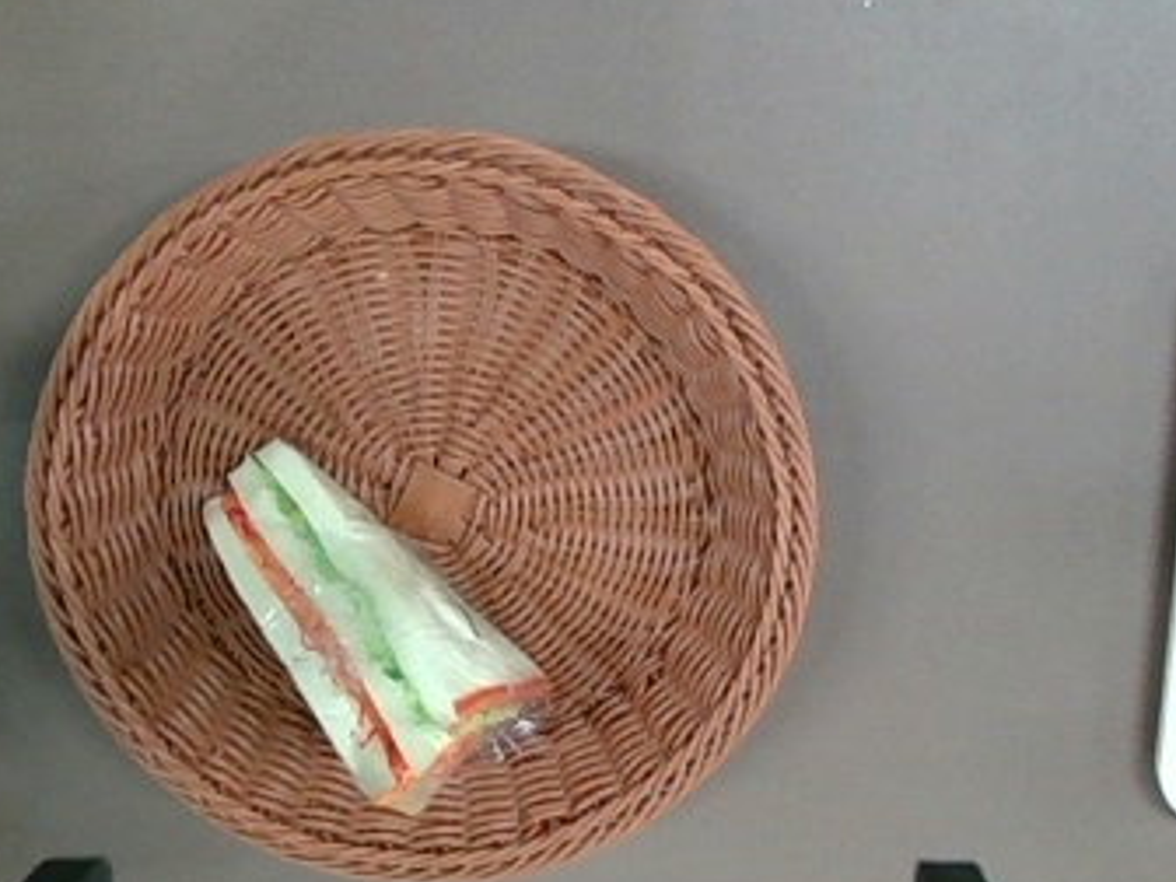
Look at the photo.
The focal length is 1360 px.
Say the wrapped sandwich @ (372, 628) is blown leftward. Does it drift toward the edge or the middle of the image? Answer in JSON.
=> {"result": "the edge"}
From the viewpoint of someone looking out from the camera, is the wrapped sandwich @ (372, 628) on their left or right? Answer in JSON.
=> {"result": "left"}
